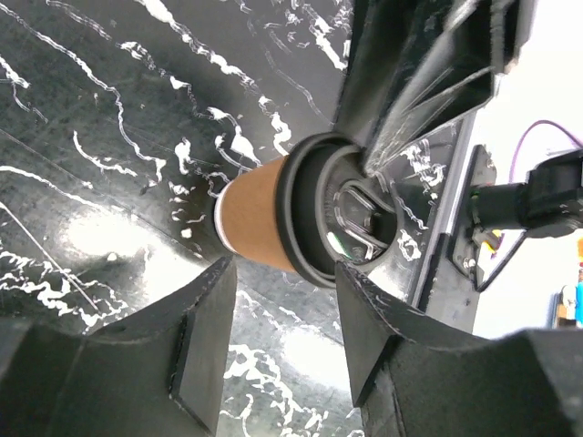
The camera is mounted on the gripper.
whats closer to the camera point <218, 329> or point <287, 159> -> point <218, 329>
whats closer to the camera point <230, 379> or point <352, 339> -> point <352, 339>
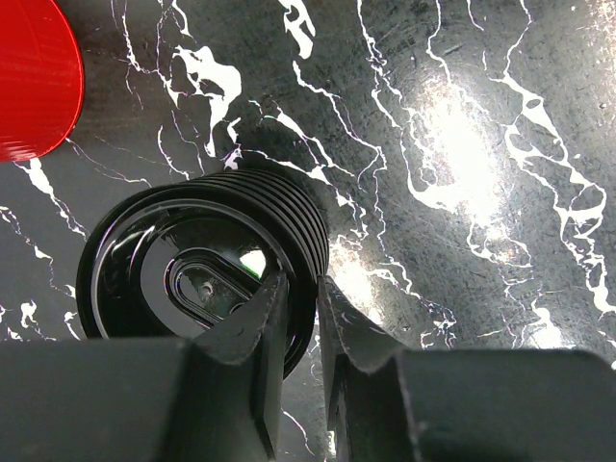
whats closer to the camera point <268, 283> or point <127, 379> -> point <127, 379>
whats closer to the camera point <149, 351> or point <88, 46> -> point <149, 351>
